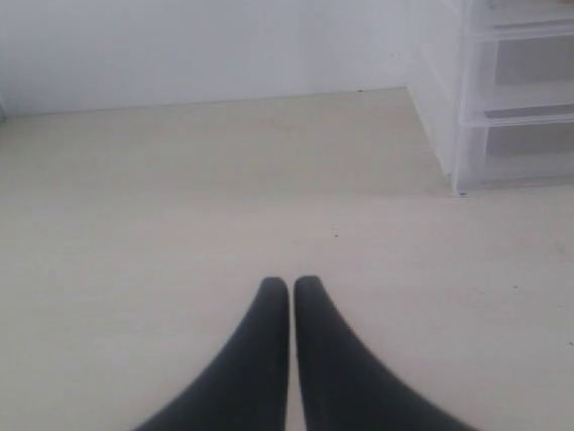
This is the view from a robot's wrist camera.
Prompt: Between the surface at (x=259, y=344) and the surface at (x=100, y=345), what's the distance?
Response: Somewhere around 309 millimetres.

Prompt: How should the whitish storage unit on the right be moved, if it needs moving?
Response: Hold it by its sturdy outer frame and move it slowly, keeping it upright.

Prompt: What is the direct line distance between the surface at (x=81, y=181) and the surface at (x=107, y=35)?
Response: Roughly 216 millimetres in a straight line.

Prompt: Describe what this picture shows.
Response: A mostly bare, pale surface stretches back to a white wall, with part of a whitish storage unit on the right and dark gripper fingers at the bottom.

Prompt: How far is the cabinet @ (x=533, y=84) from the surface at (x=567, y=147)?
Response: Somewhere around 74 millimetres.

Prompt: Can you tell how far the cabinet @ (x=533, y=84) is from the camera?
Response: Approximately 416 millimetres.

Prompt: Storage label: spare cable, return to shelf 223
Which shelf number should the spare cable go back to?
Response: Shelf 223

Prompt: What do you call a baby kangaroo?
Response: A joey

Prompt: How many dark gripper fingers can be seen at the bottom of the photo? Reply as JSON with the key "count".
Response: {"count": 2}

